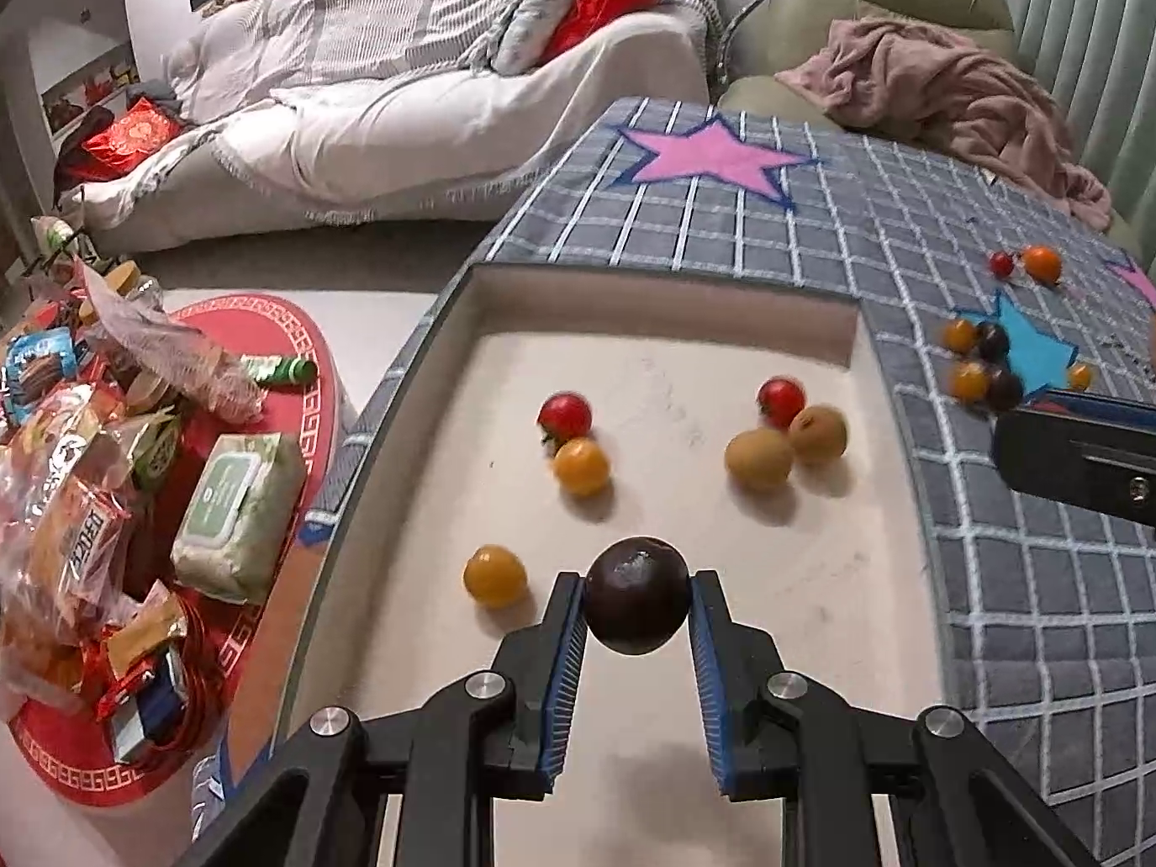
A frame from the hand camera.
Query: For my lab report, what is the width of the dark plum? In inches, please. Round it. Tell me briefly.
Result: 1 in wide.
Query: Guess how far the tray is from the lens. In inches, please. Round it. Tell me briefly.
Result: 10 in.
Query: Estimate how far from the lens the dark plum is. In inches, please. Round it. Tell me briefly.
Result: 4 in or so.
Query: Distance from the dark plum at x=637, y=594 to the tray at x=667, y=283? In inches, please. Round it. Tell me briefly.
Result: That's roughly 7 in.
